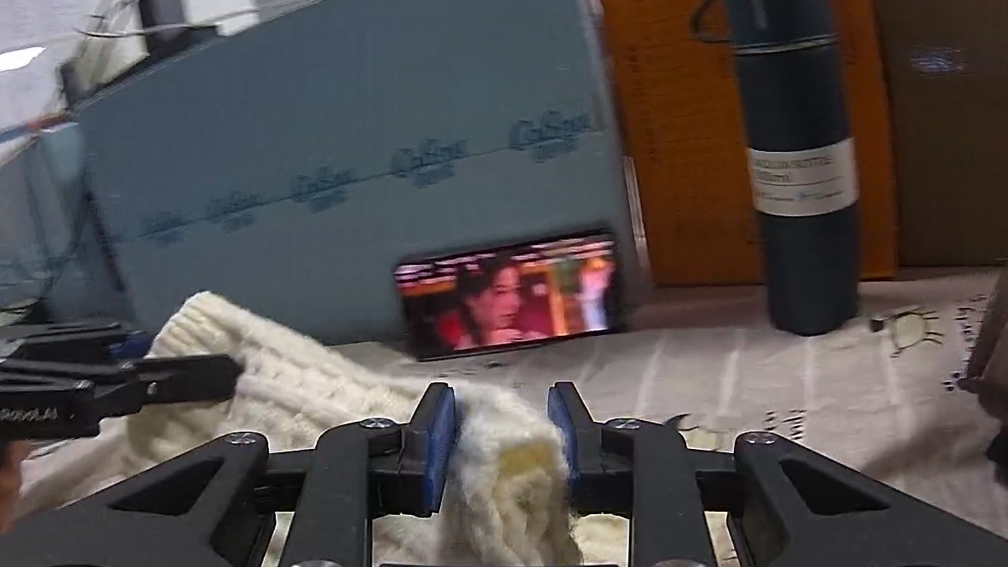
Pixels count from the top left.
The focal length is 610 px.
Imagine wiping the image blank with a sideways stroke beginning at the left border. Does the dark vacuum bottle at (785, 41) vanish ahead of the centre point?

no

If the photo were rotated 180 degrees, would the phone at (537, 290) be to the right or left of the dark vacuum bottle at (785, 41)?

right

